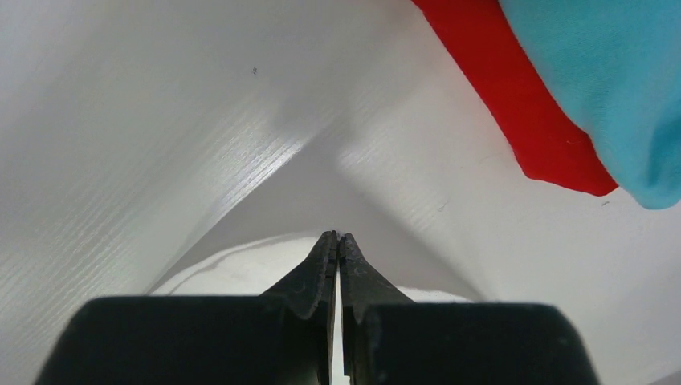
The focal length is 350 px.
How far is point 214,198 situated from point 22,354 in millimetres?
198

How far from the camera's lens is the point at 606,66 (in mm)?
133

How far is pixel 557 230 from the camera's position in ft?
0.783

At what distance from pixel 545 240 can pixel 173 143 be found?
248 mm

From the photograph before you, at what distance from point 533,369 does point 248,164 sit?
0.182 meters

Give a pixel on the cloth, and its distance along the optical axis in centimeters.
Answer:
(240,268), 22.8 centimeters

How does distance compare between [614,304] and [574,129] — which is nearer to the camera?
[574,129]

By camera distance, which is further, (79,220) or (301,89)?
(79,220)

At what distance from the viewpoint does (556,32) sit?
133mm

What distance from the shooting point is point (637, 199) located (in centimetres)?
15.6

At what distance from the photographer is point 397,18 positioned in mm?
166

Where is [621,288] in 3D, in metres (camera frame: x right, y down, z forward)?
(0.222, 0.074, 0.272)

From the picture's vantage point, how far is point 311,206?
8.31 inches

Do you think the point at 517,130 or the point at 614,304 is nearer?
the point at 517,130

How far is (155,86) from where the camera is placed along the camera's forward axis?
170 millimetres

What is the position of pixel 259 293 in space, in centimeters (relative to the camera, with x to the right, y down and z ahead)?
(-5.9, 6.9, 24.5)

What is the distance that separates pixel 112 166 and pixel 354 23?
15.0 centimetres

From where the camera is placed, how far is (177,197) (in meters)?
0.200
